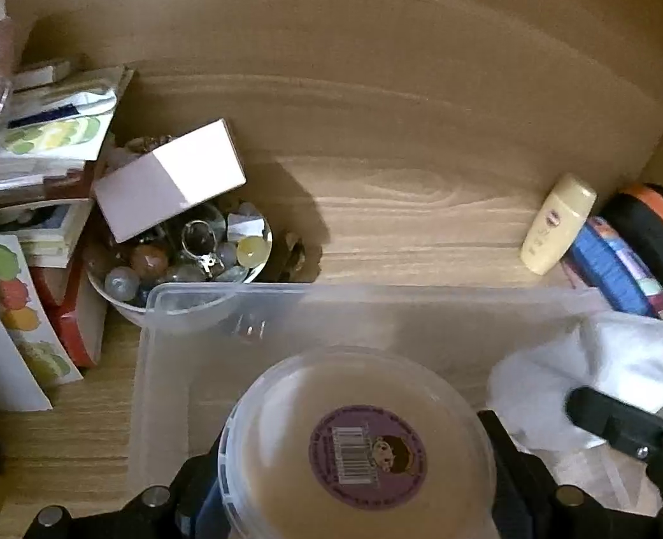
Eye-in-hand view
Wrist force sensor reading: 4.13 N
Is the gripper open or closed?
The gripper is open, with its fingers spread on either side of the round tub.
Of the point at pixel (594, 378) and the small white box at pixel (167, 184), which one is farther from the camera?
The small white box.
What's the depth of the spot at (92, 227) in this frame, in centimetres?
~18.1 centimetres.
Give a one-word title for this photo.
Storage
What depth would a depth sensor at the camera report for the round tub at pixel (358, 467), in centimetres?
~8.2 centimetres.
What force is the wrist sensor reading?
The wrist force sensor reads 4.13 N.
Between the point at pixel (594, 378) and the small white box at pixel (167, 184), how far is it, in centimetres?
~20.2 centimetres.
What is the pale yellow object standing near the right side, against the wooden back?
a small bottle
